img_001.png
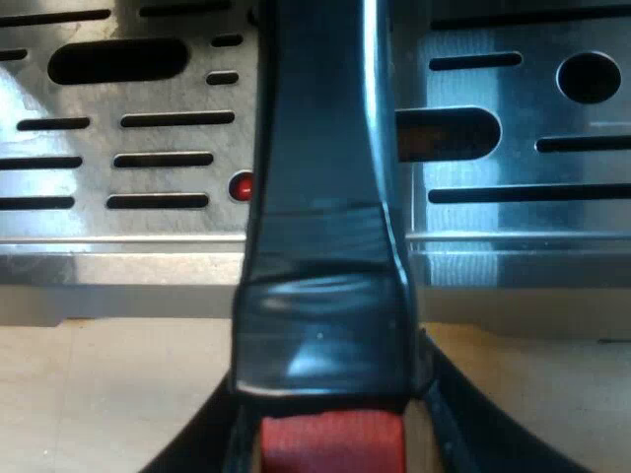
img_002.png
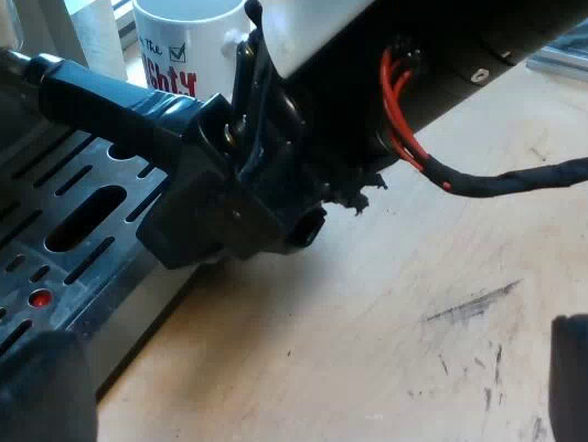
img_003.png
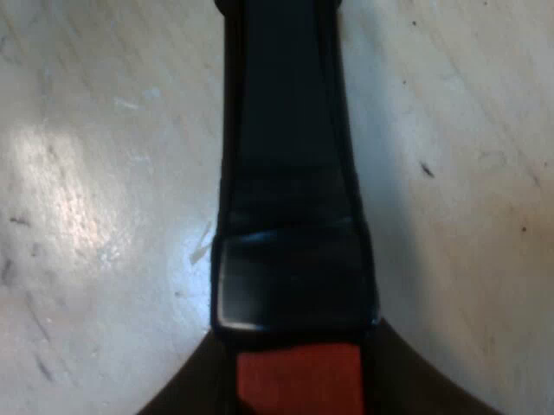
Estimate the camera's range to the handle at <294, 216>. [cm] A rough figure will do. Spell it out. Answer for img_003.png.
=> Eight centimetres
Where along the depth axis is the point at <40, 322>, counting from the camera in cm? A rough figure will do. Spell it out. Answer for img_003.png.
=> Twelve centimetres
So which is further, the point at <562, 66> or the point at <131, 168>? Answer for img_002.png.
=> The point at <562, 66>
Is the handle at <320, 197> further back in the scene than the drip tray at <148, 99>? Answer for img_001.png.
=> Nope
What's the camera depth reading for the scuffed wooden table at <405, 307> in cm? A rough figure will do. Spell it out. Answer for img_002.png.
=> Thirty-nine centimetres
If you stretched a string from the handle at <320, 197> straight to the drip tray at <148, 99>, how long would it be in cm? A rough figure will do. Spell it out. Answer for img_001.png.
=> Fifteen centimetres
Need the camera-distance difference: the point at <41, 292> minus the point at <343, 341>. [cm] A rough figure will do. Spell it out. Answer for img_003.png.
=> Four centimetres
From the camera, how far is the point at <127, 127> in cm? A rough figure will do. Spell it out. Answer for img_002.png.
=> Twenty-six centimetres
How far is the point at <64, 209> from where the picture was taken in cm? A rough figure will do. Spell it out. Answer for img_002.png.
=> Thirty-seven centimetres
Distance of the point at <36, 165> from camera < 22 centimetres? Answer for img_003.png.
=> Yep
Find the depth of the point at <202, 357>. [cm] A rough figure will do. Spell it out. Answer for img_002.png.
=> Thirty-seven centimetres
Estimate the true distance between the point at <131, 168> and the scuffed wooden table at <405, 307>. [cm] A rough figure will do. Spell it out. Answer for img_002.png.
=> Eighteen centimetres
